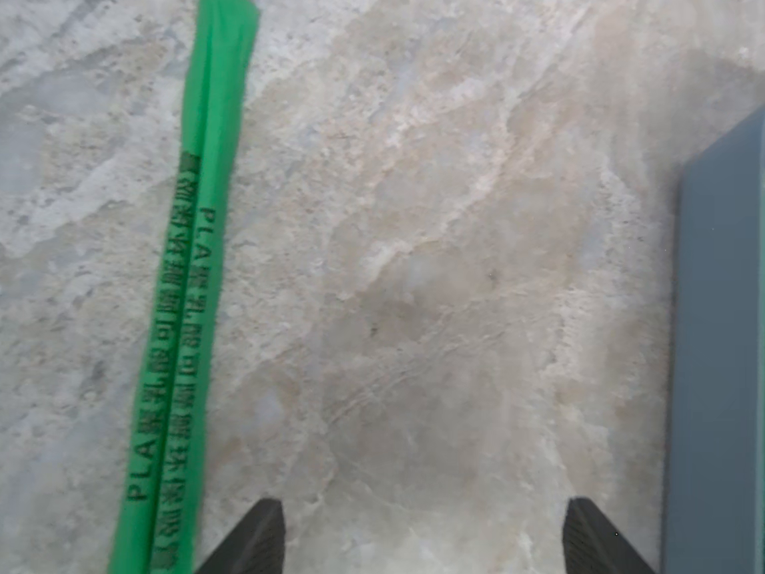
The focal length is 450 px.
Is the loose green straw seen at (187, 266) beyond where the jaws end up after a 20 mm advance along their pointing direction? Yes.
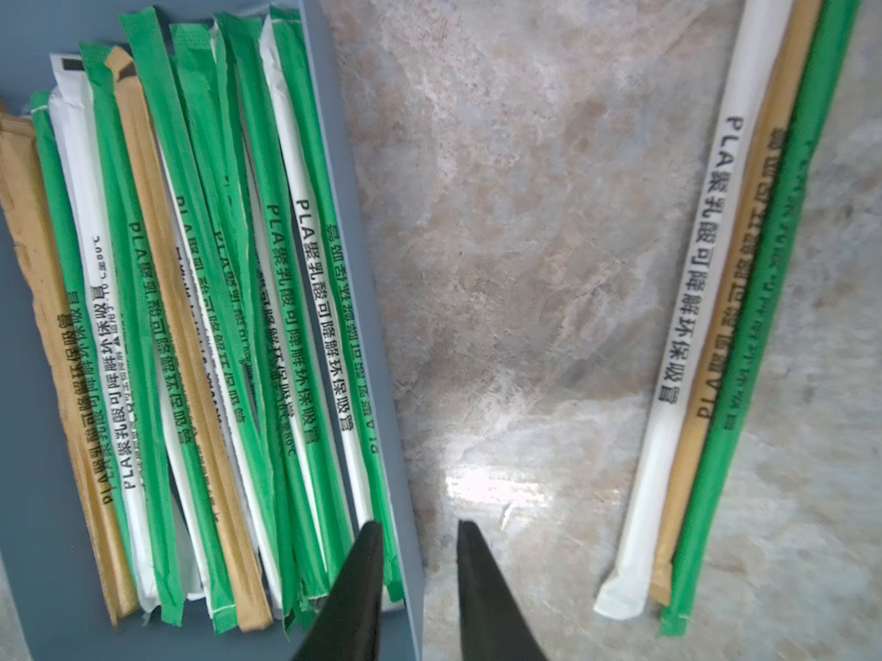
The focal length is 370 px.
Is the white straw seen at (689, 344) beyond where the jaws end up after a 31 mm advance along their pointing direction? Yes.
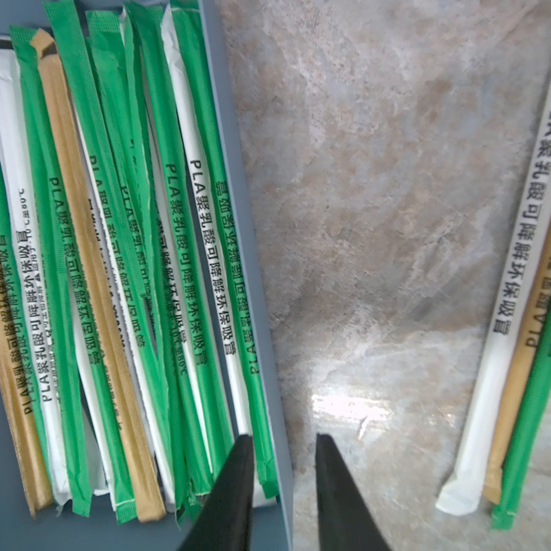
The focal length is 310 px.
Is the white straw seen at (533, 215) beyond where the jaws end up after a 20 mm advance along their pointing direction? Yes.
